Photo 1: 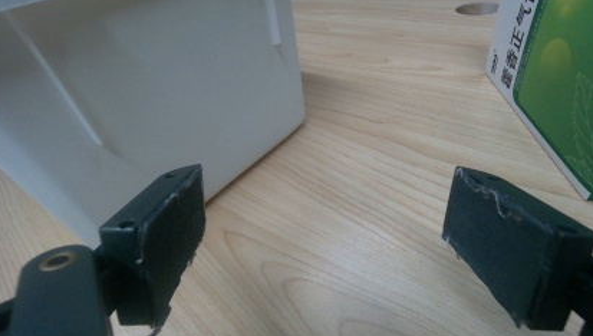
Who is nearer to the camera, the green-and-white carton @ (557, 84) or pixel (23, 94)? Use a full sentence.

When the green-and-white carton @ (557, 84) and pixel (23, 94) are compared by distance to the camera, the closer is pixel (23, 94).

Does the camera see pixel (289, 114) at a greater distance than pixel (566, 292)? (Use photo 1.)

Yes.

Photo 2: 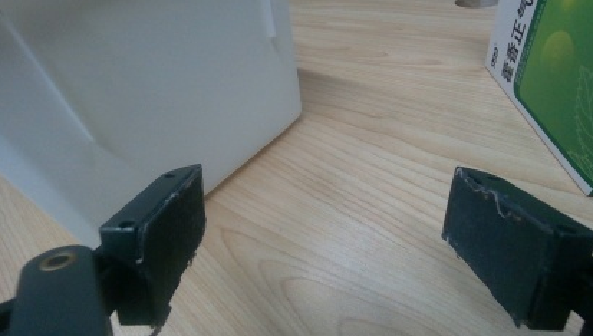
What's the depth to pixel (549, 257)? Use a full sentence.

Pixel (549, 257) appears at a camera distance of 6.2 centimeters.

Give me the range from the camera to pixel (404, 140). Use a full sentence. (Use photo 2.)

Seen from the camera, pixel (404, 140) lies at a depth of 19.4 centimeters.

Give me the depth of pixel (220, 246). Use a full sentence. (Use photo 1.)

The distance between the lens and pixel (220, 246) is 15.8 centimeters.

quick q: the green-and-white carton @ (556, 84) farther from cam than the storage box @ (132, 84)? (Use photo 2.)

Yes.

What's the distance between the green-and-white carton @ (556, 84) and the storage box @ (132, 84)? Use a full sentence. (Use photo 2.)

A straight line from the green-and-white carton @ (556, 84) to the storage box @ (132, 84) would be 20.1 centimeters long.

